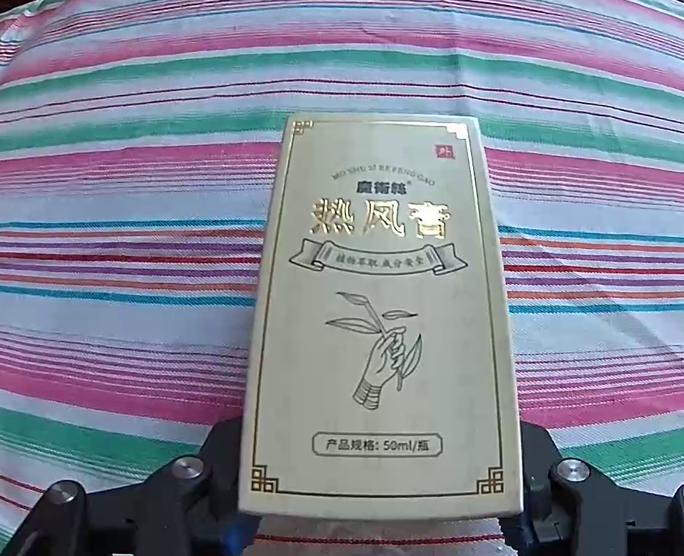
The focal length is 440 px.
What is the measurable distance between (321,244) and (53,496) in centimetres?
8.0

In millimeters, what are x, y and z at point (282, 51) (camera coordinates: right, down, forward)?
(-31, -112, 198)

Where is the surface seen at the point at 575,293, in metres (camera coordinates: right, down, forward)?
(0.080, 0.006, 0.137)

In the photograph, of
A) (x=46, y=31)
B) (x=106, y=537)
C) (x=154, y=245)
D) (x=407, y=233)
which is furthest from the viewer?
(x=46, y=31)

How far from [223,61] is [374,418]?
0.625 feet

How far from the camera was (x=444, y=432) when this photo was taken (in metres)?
0.076

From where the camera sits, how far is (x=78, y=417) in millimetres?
122

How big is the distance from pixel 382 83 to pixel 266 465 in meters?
0.167

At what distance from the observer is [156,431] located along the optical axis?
0.395ft

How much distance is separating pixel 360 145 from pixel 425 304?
0.147 feet

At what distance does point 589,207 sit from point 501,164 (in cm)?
4.0

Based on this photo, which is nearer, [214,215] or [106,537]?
[106,537]

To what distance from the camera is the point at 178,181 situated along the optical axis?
0.536 feet

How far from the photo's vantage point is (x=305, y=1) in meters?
0.220

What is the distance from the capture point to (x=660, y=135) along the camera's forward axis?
0.562 ft

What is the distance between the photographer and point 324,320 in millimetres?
87

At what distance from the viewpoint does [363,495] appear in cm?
7.2

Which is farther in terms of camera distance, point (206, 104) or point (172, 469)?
point (206, 104)

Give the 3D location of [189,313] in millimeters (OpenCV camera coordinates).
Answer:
(-50, 12, 138)

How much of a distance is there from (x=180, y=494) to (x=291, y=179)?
0.074 metres

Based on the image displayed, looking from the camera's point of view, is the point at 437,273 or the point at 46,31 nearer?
the point at 437,273

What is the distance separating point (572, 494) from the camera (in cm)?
6.8

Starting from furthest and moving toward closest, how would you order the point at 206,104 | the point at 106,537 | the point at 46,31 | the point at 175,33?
the point at 46,31
the point at 175,33
the point at 206,104
the point at 106,537
